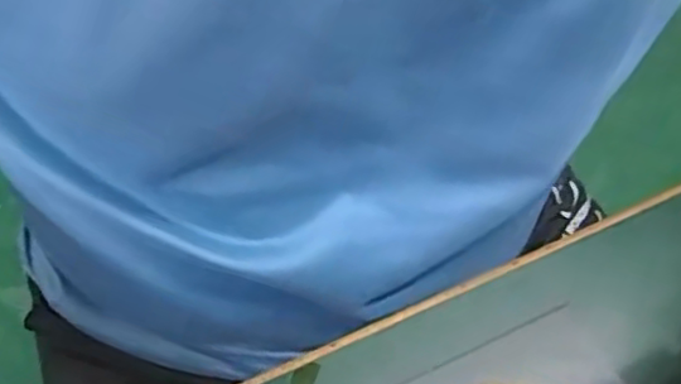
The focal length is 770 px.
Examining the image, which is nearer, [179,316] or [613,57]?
[613,57]

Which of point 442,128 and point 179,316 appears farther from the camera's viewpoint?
point 179,316

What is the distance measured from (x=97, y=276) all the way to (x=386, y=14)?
0.225 m

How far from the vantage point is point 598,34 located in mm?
270

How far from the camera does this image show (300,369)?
1.019ft

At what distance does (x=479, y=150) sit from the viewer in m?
0.314

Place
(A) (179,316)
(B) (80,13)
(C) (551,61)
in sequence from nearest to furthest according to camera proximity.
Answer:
1. (B) (80,13)
2. (C) (551,61)
3. (A) (179,316)

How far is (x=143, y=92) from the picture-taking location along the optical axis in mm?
256

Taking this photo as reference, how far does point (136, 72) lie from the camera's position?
0.813 feet

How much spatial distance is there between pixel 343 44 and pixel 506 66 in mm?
63

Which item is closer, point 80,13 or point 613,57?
point 80,13

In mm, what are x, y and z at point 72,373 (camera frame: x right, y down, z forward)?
(-176, 119, 493)

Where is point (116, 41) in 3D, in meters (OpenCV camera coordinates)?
(-0.069, -0.046, 0.235)

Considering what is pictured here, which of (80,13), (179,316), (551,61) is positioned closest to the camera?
(80,13)

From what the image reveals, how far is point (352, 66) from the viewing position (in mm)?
266

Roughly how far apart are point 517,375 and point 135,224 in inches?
7.08

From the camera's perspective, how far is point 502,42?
27.2cm

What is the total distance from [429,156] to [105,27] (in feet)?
0.466

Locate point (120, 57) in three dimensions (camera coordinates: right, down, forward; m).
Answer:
(-0.069, -0.042, 0.241)

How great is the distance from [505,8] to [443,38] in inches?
0.87

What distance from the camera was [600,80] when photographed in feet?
0.944

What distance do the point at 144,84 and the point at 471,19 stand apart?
111 mm

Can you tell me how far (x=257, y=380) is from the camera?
310mm
